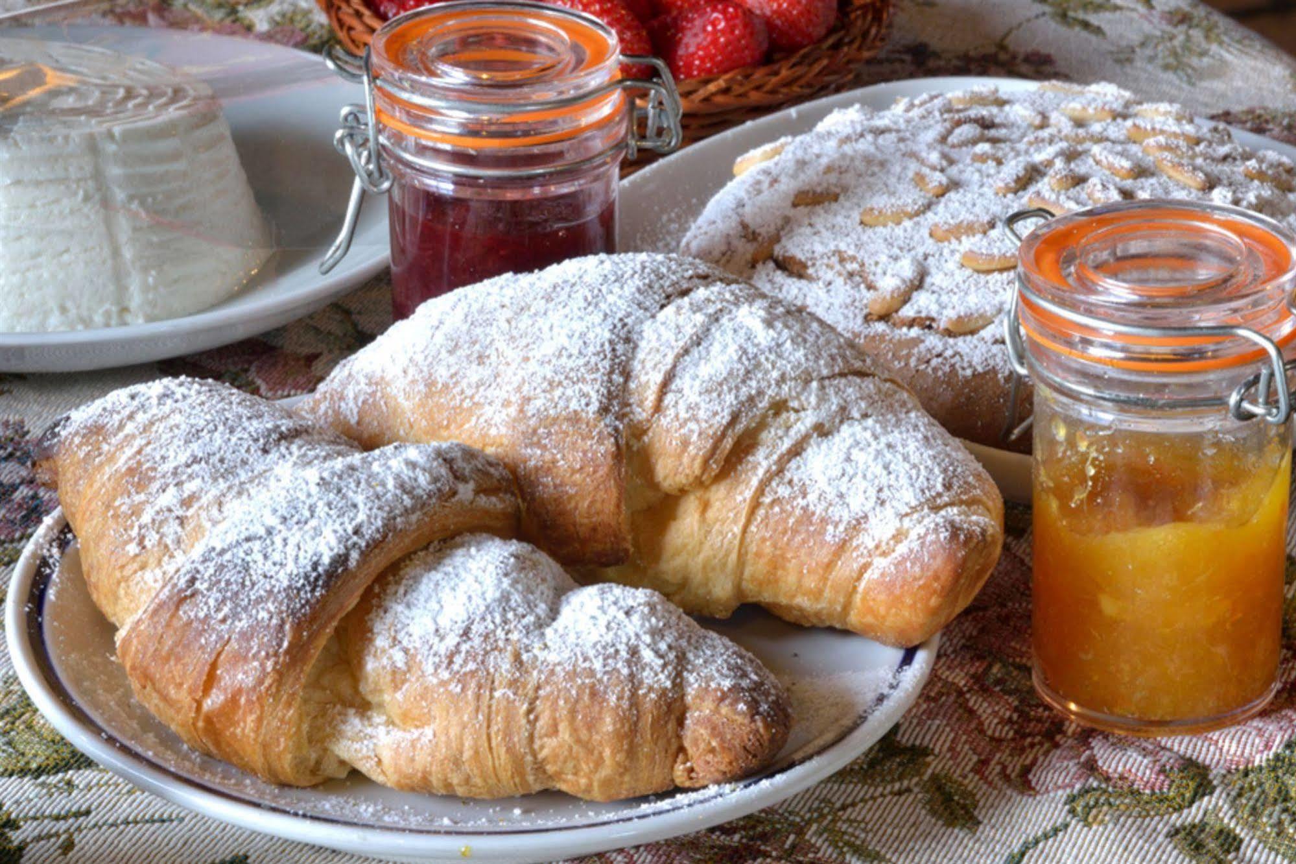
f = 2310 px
Operator: Depth reading at the red strawberry jam seen at (490, 236)?
(A) 53.5 centimeters (B) 79.5 centimeters
Robot: (A) 53.5 centimeters
Operator: Checking: how far is the red strawberry jam seen at (490, 236) from the apricot jam seen at (1156, 572)?
(A) 18.0 centimeters (B) 29.4 centimeters
Robot: (A) 18.0 centimeters
Operator: Could you estimate how much farther the point at (19, 429) is from the camera than the point at (270, 523)?
(A) 21.3 centimeters (B) 12.7 centimeters
Robot: (B) 12.7 centimeters
Operator: How much extra distance from the camera does the point at (26, 320) have compared with the point at (398, 648)?
(A) 27.4 centimeters (B) 13.9 centimeters
Robot: (B) 13.9 centimeters
Operator: From the camera, how far is the apricot jam seen at (1156, 572)?
(A) 43.5 centimeters (B) 25.0 centimeters (C) 75.7 centimeters
Robot: (A) 43.5 centimeters
Operator: In the actual world, the point at (19, 429) is how far from the croissant seen at (380, 612)?
(A) 16.8 centimeters (B) 9.7 centimeters (C) 29.1 centimeters (D) 50.2 centimeters
Robot: (A) 16.8 centimeters
Operator: How much distance separates the camera from the croissant seen at (380, 612)?
(A) 42.4 centimeters (B) 24.4 centimeters (C) 73.7 centimeters
Robot: (A) 42.4 centimeters
